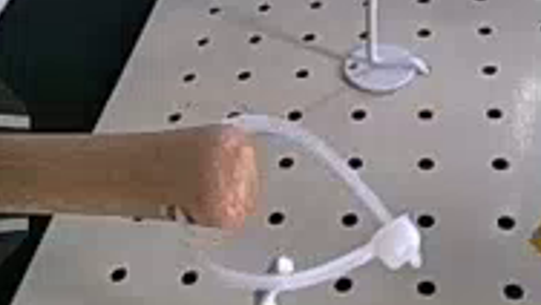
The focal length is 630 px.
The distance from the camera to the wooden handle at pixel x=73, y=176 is 11.0 cm.
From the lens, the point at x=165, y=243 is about 24.7 cm away.
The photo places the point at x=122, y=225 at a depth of 25.7 cm.
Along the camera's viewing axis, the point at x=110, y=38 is 38.7 cm out.
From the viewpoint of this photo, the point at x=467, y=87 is 27.9 cm away.
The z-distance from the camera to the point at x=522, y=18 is 30.6 cm.
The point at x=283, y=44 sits 32.3 cm from the camera.
